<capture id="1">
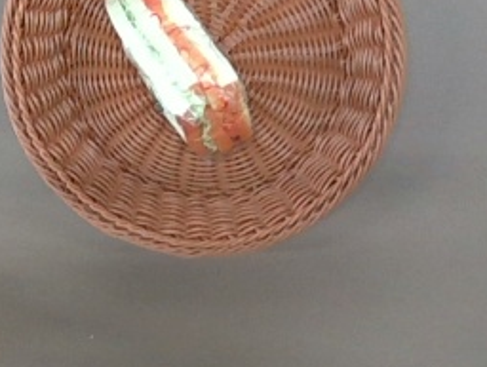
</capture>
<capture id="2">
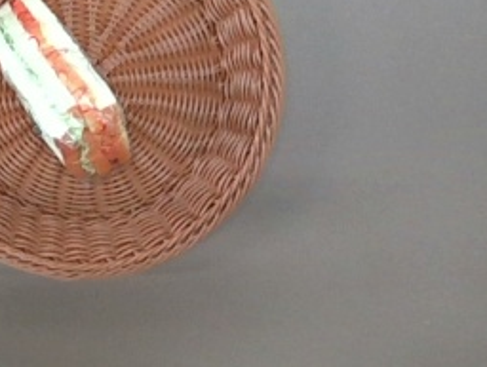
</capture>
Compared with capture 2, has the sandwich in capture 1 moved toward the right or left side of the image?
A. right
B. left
A

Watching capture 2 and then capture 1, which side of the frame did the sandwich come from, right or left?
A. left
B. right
A

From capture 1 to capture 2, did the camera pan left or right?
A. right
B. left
A

